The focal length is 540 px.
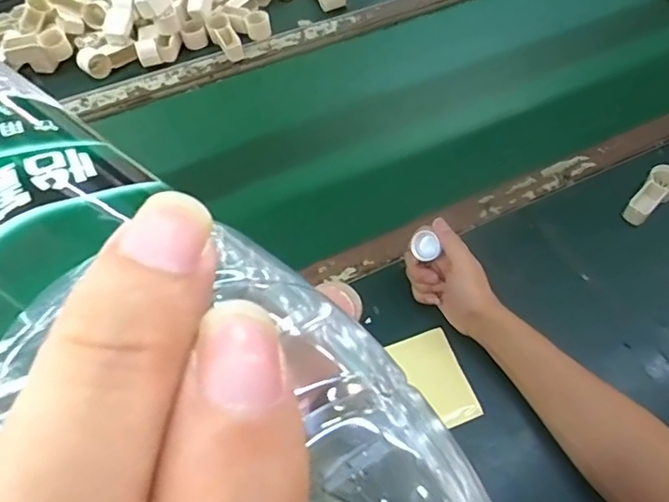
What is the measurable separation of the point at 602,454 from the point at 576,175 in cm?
39.0

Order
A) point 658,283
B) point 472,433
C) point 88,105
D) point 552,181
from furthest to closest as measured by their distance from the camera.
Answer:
point 88,105
point 552,181
point 658,283
point 472,433

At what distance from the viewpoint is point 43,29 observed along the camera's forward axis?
0.91 meters

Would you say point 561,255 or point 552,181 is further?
point 552,181

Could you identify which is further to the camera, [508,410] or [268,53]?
[268,53]

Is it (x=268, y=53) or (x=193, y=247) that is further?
(x=268, y=53)

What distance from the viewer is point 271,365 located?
2.89 inches

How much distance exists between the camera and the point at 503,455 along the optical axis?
547mm

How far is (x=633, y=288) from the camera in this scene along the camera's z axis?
63.2cm

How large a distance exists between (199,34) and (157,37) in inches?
2.81

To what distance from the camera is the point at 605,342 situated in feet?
1.99

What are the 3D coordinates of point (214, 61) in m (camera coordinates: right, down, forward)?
(-0.199, -0.317, 0.928)

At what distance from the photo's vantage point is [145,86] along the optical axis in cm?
90.5

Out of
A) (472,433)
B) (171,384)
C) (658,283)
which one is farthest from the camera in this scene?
(658,283)

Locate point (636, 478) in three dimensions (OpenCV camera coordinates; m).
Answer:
(0.267, 0.201, 0.464)

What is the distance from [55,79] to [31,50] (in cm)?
5.6

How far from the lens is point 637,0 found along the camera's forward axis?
106.2cm

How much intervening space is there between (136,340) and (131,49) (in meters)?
0.96

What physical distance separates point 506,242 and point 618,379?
204mm

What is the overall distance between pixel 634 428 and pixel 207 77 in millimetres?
790

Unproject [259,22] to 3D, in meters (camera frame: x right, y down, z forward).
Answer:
(-0.127, -0.393, 0.949)

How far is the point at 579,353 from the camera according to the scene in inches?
24.31

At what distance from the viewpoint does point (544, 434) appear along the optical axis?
548 mm
